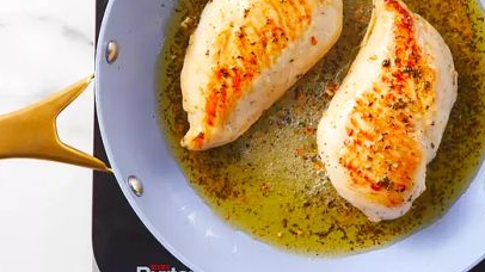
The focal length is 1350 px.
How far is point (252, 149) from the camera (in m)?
0.953
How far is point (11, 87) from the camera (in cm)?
98.2
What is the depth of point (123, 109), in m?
0.908
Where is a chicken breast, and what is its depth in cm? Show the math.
Position in the image: (388, 112)
Endpoints: (367, 215), (407, 7)
Span in pixels = √((407 − 367)² + (215 − 7)²) = 212 px
True span ≈ 14.3 cm
Distance from the camera = focal length × true span ÷ span in pixels = 1350 × 14.3 ÷ 212 = 91.1 cm
